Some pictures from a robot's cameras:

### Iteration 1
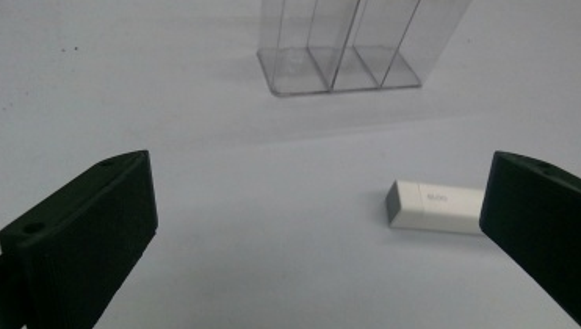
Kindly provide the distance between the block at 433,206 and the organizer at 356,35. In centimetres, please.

About 11.9 cm.

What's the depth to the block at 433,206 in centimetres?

I'd say 17.3 cm.

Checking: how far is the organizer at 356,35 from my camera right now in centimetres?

Roughly 21.9 cm.


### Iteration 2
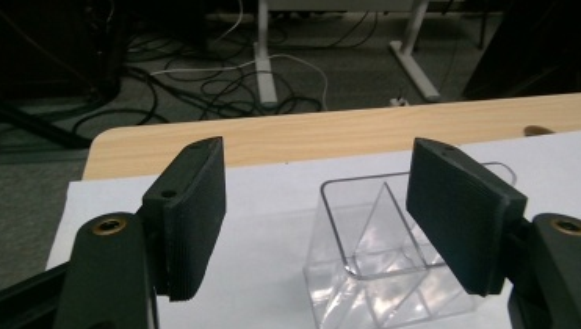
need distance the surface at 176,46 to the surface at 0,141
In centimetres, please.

About 85.6 cm apart.

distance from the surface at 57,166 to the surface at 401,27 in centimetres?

Around 188.5 cm.

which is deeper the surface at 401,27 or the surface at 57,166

The surface at 401,27 is the more distant one.

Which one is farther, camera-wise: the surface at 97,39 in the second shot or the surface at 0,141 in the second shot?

The surface at 97,39 in the second shot is farther.

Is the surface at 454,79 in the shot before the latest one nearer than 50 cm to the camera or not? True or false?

true


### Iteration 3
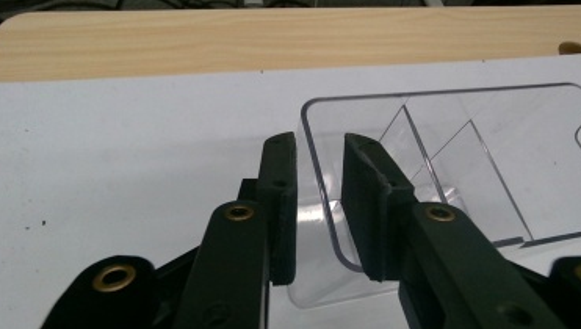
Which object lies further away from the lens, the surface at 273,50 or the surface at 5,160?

Probably the surface at 273,50.

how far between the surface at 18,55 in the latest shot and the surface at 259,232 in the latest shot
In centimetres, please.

Best guess: 30.7 cm.


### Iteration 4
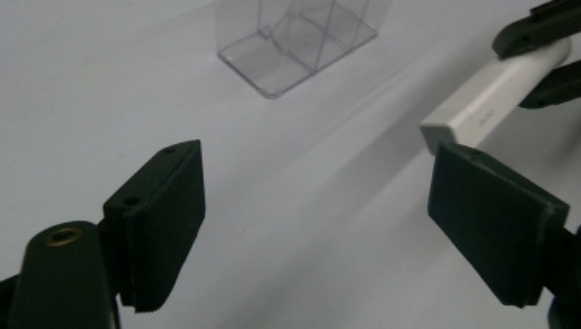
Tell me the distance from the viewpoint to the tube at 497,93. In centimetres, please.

I'd estimate 15.0 cm.

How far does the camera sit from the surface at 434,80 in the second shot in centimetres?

Maybe 161.5 cm.

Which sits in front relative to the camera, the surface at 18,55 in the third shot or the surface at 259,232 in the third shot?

The surface at 259,232 in the third shot is in front.

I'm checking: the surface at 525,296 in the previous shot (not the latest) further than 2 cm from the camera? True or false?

true

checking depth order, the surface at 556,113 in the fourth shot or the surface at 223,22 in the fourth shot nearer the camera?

It's the surface at 223,22 in the fourth shot.

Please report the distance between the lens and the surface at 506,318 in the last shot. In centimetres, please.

The surface at 506,318 in the last shot sits about 16.4 cm away.

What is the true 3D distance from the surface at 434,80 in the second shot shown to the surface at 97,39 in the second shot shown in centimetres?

Around 154.8 cm, point to point.

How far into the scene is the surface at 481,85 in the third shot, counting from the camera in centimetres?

Roughly 28.5 cm from the viewpoint.

